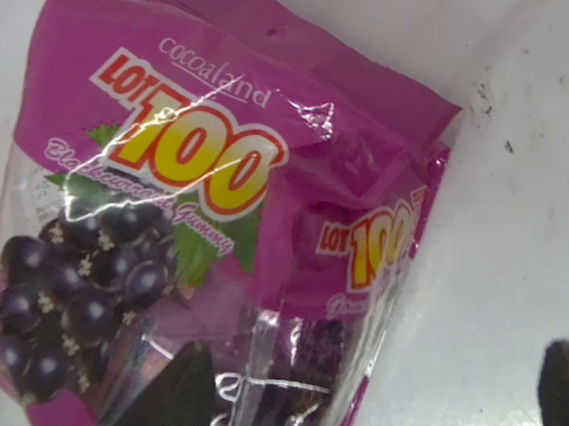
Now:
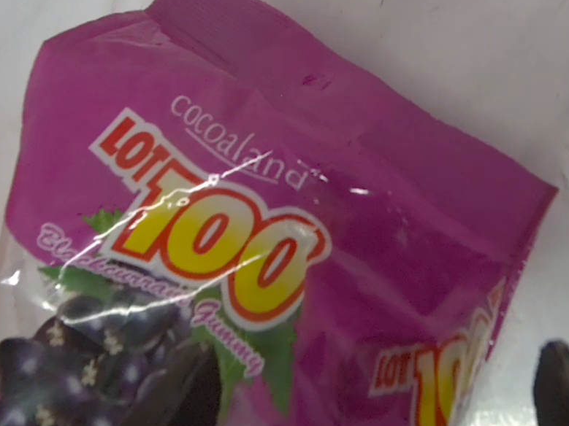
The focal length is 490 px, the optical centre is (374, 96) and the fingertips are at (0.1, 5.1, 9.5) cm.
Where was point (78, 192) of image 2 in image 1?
[80, 113]
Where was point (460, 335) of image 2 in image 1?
[386, 212]
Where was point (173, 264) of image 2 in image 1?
[159, 172]
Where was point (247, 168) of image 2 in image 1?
[223, 90]
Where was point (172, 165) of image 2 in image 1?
[161, 89]
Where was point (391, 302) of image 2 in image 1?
[335, 188]
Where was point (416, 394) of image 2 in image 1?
[352, 256]
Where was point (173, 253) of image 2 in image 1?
[159, 163]
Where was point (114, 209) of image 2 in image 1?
[112, 124]
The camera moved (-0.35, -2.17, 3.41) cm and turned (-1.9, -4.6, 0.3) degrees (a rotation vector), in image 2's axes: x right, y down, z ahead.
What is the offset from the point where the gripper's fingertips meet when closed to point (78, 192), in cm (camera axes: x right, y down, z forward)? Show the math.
In image 1: (80, 113)
Lens distortion: small
With the camera's turn undone = (80, 113) rotated by (1.9, 4.6, -0.3) degrees = (131, 98)
Shift in y = 98 − 192 = -94 px
Pixels from centre = 98 − 96 = 2 px
Depth = (focal length × move down − pixels from centre × move ahead) ÷ shift = (490 × (-2.17) − 2 × 3.41) ÷ (-94) = (-1063.3 − 6.82) ÷ (-94) = -1070.12 ÷ (-94) = 11.4 cm
Right of the camera = (x − centre x) × depth ÷ focal length = (78 − 374) × 11.4 ÷ 490 = -6.9 cm
Down from the camera = (y − centre y) × depth ÷ focal length = (192 − 96) × 11.4 ÷ 490 = 2.2 cm
Offset = (right, down, depth) − fingertips = (-6.9, 2.2, 11.4) − (0.1, 5.1, 9.5) = (-7.0, -2.9, 1.9) cm
Between the fingers? no
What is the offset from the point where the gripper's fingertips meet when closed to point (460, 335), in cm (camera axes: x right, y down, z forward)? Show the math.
In image 1: (386, 212)
Lens distortion: small
With the camera's turn undone = (386, 212) rotated by (1.9, 4.6, -0.3) degrees = (426, 195)
Shift in y = 195 − 335 = -140 px
Pixels from centre = 195 − 96 = 99 px
Depth = (focal length × move down − pixels from centre × move ahead) ÷ shift = (490 × (-2.17) − 99 × 3.41) ÷ (-140) = (-1063.3 − 337.59) ÷ (-140) = -1400.89 ÷ (-140) = 10.0 cm
Right of the camera ≈ 1.8 cm
Down from the camera ≈ 4.6 cm
Offset = (right, down, depth) − fingertips = (1.8, 4.6, 10.0) − (0.1, 5.1, 9.5) = (1.7, -0.5, 0.5) cm
Between the fingers? maybe
